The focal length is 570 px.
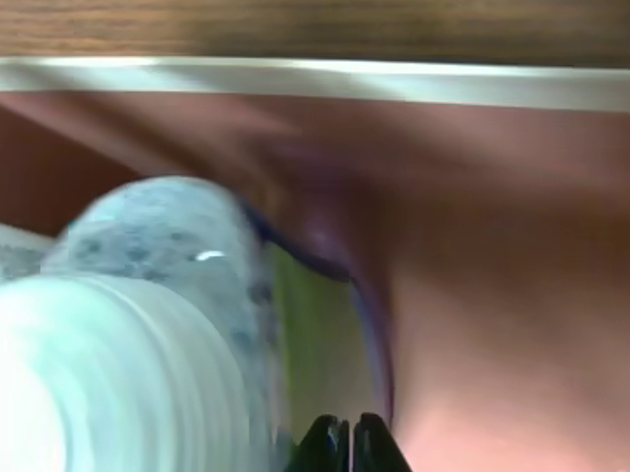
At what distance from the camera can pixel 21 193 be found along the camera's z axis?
156 millimetres

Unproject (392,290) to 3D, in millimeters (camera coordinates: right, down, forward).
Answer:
(25, 17, 180)

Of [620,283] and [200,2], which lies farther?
[200,2]

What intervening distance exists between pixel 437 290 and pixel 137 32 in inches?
6.12

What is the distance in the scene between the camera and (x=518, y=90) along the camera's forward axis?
9.3cm

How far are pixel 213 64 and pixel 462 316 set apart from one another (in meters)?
0.107

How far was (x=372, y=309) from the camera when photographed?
17.9cm

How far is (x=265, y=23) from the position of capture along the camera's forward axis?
0.214m

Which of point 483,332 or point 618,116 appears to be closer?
point 618,116

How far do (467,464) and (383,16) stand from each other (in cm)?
15.0

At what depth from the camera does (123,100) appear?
0.432 ft

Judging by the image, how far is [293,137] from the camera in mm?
136

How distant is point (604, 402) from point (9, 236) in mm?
156

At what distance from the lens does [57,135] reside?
0.534 feet

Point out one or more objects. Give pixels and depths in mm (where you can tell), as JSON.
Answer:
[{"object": "clear bottle", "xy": [121, 344]}, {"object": "container", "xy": [400, 83], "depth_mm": 101}]

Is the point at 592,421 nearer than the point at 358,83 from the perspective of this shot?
No

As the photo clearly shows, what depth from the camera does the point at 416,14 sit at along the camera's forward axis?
0.647ft

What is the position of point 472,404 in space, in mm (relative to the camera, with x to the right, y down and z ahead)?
(48, 51, 167)
